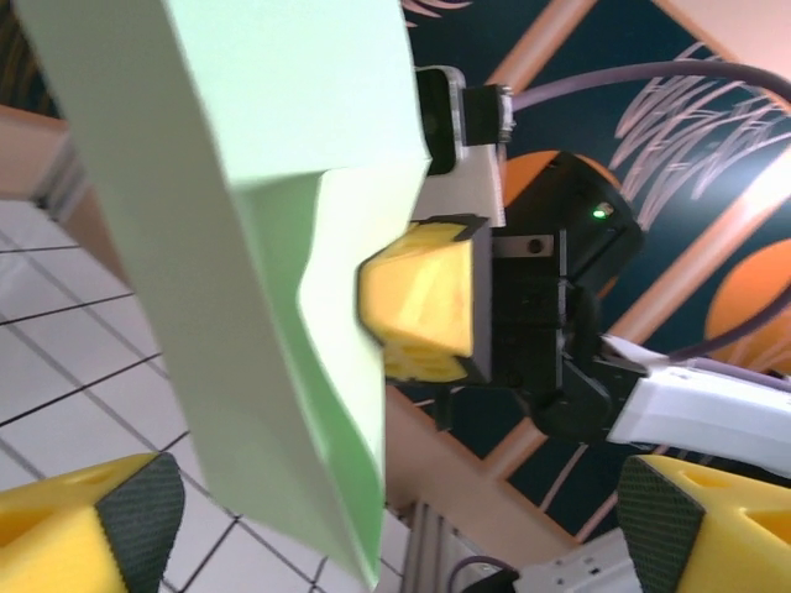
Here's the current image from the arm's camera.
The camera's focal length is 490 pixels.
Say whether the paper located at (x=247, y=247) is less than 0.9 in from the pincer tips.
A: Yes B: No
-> B: No
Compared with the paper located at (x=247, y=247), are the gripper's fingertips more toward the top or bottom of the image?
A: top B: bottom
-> B: bottom
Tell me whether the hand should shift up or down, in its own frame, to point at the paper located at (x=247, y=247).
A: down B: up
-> B: up
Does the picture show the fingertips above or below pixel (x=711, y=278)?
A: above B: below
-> B: below
